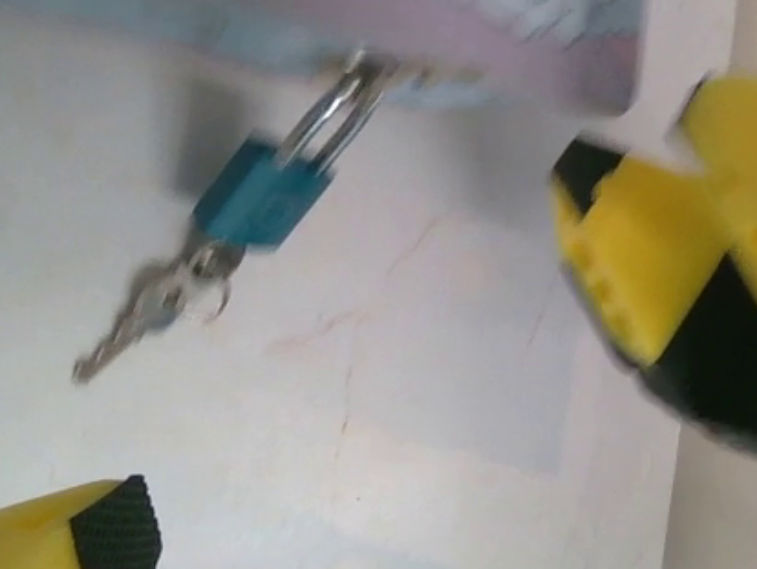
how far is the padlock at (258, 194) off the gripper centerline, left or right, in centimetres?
left: 4.6 centimetres
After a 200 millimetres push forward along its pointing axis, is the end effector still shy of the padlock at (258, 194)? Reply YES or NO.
NO
